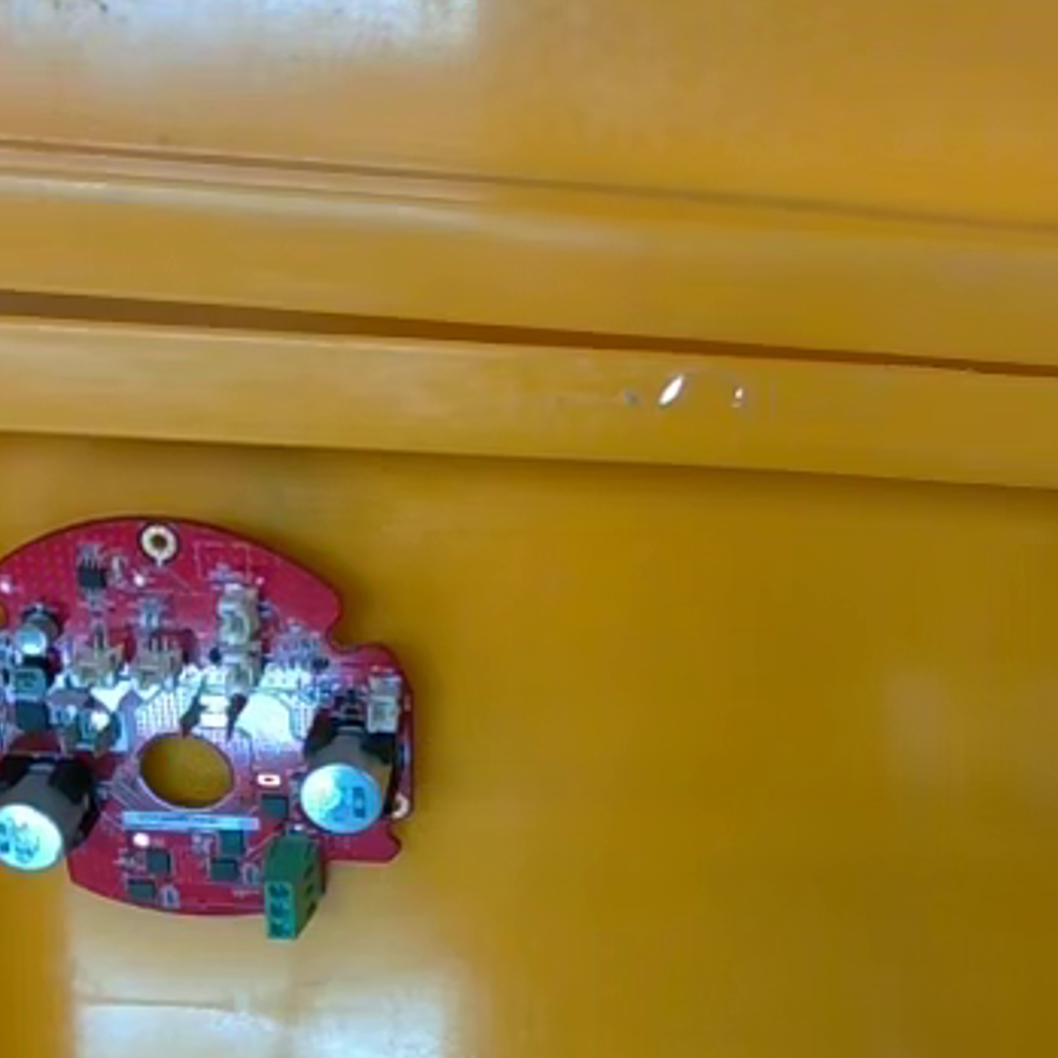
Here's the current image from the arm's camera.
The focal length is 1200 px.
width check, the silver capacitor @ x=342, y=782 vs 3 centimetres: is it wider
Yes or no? no
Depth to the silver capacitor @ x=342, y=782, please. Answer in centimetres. 22.2
